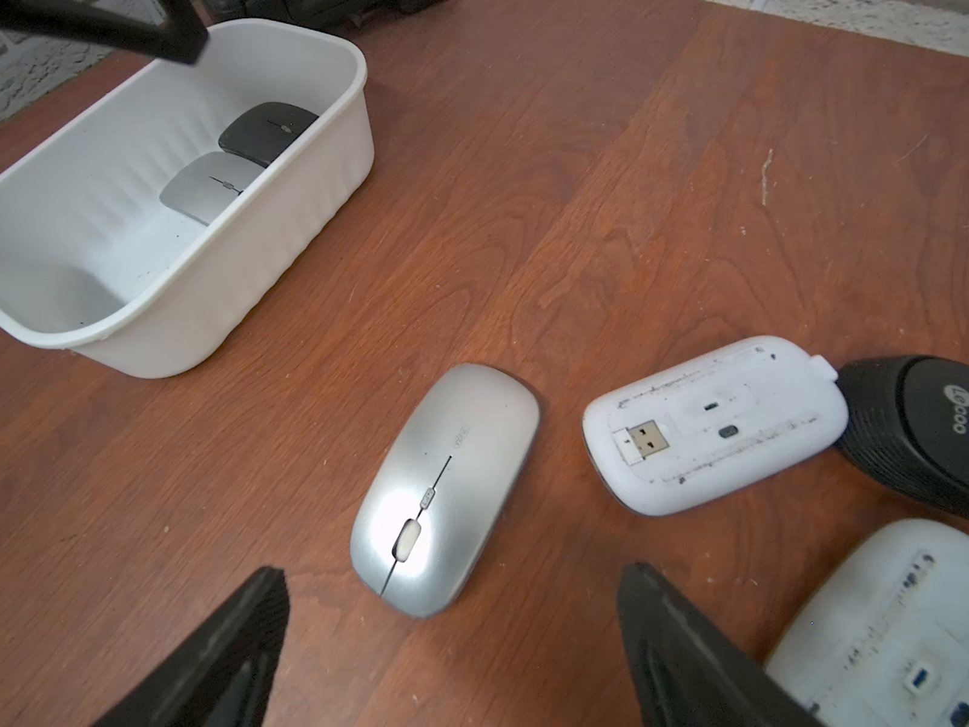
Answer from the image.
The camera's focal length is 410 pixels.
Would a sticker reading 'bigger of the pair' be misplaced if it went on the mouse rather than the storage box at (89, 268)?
yes
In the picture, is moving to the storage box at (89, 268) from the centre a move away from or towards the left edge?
towards
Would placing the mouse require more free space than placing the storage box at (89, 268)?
no
